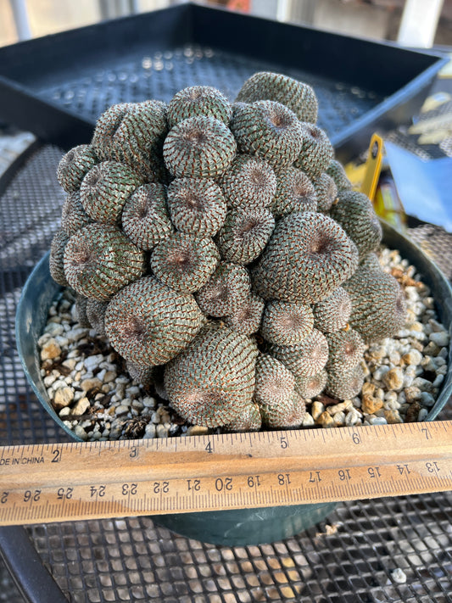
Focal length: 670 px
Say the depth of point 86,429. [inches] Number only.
10.4
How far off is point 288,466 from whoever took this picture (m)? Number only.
0.240
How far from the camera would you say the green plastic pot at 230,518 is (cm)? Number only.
24.6
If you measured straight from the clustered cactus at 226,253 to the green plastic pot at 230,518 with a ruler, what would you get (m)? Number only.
0.098
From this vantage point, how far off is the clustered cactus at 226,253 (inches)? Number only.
9.6
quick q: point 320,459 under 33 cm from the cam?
yep
